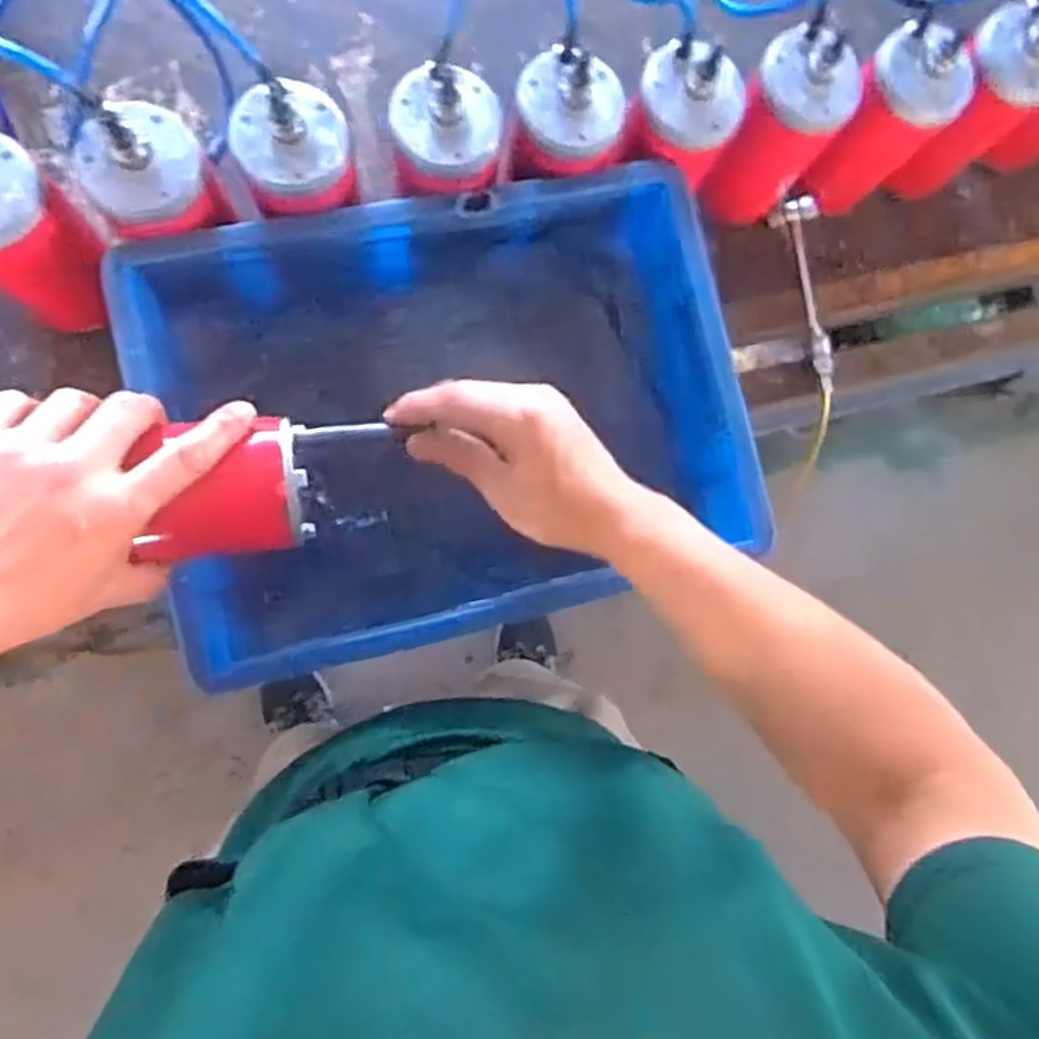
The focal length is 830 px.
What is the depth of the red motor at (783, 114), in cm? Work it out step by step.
Opposite edges: (823, 6), (716, 219)
True size ≈ 18.6 cm
Apparent size = √((823 − 716)² + (219 − 6)²) = 238 px
Distance from the camera = focal length × true size ÷ apparent size = 830 × 18.6 ÷ 238 = 64.9 cm
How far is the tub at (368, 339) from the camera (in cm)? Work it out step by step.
Opposite edges: (120, 378), (709, 250)
True size ≈ 44.0 cm
Apparent size = √((709 − 120)² + (378 − 250)²) = 603 px
Distance from the camera = focal length × true size ÷ apparent size = 830 × 44.0 ÷ 603 = 60.6 cm
